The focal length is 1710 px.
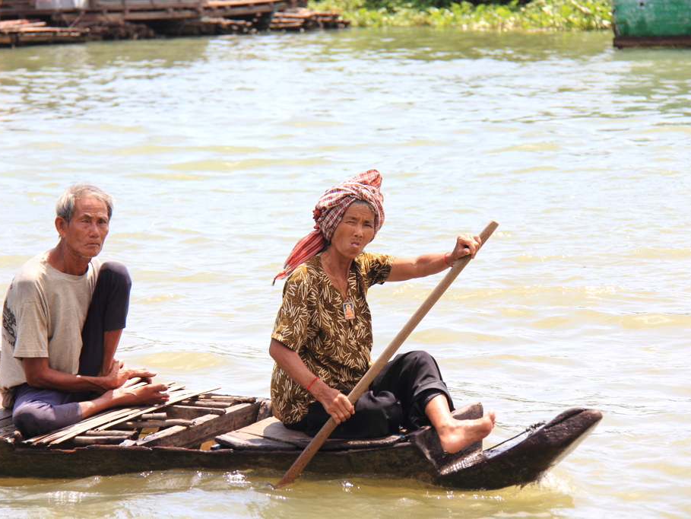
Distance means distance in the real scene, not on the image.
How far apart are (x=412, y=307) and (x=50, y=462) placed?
552cm

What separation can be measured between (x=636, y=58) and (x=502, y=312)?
2626cm

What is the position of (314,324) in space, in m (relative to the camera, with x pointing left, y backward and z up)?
(0.12, -6.59, -0.25)

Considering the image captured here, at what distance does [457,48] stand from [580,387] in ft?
121

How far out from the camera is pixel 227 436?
6863 mm

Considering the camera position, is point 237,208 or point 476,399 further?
point 237,208

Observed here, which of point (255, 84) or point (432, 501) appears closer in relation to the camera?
point (432, 501)

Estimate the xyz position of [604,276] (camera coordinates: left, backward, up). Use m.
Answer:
(-1.93, -12.79, -0.13)

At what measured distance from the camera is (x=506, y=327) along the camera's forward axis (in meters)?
11.3

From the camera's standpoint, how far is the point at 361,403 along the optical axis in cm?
657

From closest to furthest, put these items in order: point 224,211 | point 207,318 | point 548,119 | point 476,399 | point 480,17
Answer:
point 476,399, point 207,318, point 224,211, point 548,119, point 480,17

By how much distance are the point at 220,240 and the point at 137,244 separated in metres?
0.73

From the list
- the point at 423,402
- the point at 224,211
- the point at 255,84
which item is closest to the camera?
the point at 423,402

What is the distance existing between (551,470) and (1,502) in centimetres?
226

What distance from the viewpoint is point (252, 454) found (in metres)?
6.73

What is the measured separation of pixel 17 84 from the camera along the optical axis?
35.2 metres

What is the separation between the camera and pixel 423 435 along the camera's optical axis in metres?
6.47

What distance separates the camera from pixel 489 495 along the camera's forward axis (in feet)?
21.9

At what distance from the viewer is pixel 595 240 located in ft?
47.8

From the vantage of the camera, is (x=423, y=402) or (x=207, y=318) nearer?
(x=423, y=402)

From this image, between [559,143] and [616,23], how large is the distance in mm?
17149

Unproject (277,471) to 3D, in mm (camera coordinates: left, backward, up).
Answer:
(275, -6883, -850)

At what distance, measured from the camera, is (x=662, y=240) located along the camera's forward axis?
1433cm
